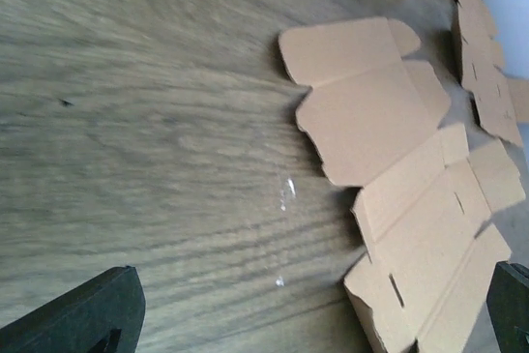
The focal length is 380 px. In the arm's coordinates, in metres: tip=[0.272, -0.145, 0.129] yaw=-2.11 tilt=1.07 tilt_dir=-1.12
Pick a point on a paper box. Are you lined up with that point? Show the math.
Paper box: at (374, 107)
Spot straight below the gripper: (130, 295)
Error right in the picture ≈ 0.203 m
Error up in the picture ≈ 0.174 m
Picture right, in the arm's axes = (cos(yaw), sin(yaw)) = (cos(-2.11), sin(-2.11)) = (-0.513, -0.858)
Picture up, in the arm's axes = (-sin(yaw), cos(yaw)) = (0.858, -0.513)
Move = error right * picture right + error up * picture up = 0.203 * (-0.513, -0.858) + 0.174 * (0.858, -0.513) = (0.045, -0.263) m
New position = tip + move = (0.272, -0.145) + (0.045, -0.263) = (0.317, -0.408) m
Distance to move = sqrt(0.045^2 + (-0.263)^2) = 0.267 m
Lined up (within 0.02 m)? 0.267 >= 0.02, so no
